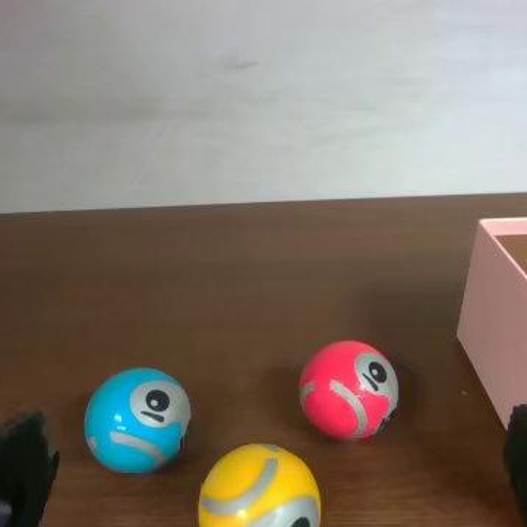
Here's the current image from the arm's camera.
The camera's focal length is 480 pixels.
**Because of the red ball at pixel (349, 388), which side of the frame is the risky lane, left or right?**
right

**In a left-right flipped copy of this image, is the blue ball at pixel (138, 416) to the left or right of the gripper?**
right

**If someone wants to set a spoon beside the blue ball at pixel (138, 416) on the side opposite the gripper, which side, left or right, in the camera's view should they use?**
left

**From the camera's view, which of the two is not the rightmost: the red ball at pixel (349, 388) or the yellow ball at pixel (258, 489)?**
the yellow ball

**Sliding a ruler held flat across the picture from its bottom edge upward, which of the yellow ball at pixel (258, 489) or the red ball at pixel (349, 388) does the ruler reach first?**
the yellow ball

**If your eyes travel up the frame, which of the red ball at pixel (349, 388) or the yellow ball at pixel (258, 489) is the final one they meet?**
the red ball

